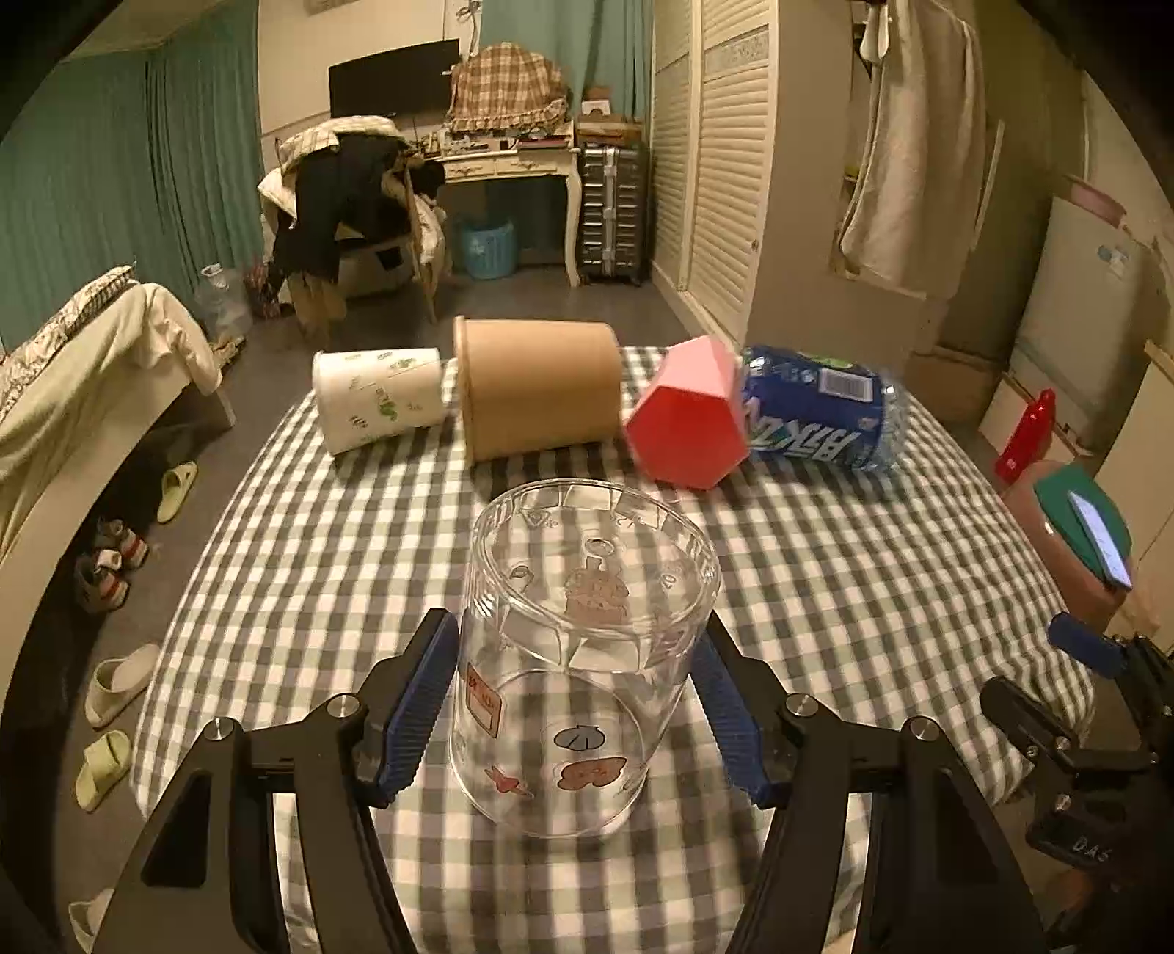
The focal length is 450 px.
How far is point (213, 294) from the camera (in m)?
1.662
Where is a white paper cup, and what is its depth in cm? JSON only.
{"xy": [373, 395], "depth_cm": 25.5}
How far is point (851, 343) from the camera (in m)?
1.069
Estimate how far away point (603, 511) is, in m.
0.111
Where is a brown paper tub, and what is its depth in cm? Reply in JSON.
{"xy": [536, 385], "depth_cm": 23.2}
